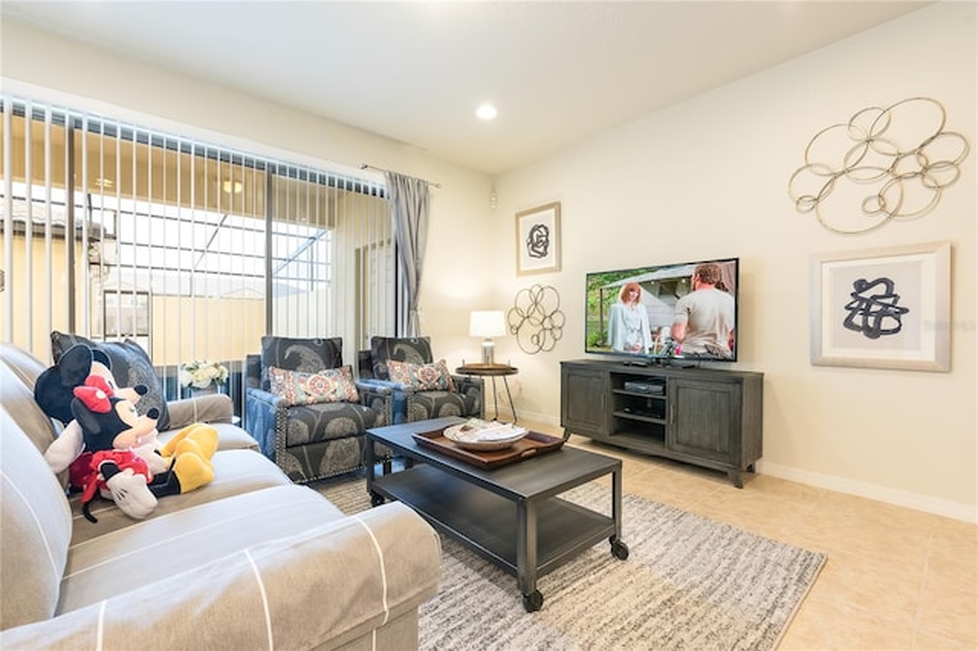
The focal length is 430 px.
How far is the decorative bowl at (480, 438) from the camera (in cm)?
198.4
